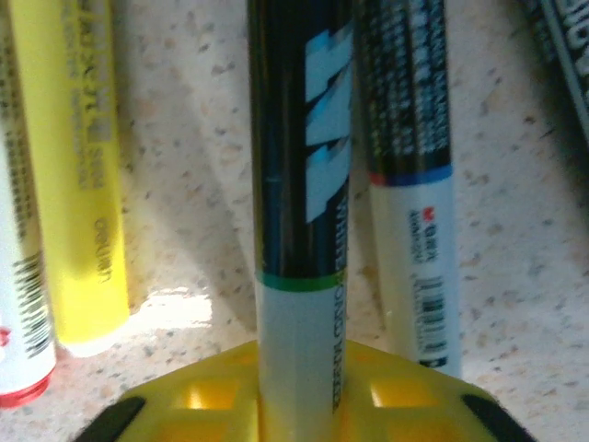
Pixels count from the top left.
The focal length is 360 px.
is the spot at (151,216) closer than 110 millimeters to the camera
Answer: Yes.
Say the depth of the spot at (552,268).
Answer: 8.5 centimeters.
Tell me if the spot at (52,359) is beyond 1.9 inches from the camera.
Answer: Yes.
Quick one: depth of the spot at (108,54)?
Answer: 6.6 centimeters.
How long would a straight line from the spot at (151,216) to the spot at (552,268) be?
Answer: 9.6 centimeters.
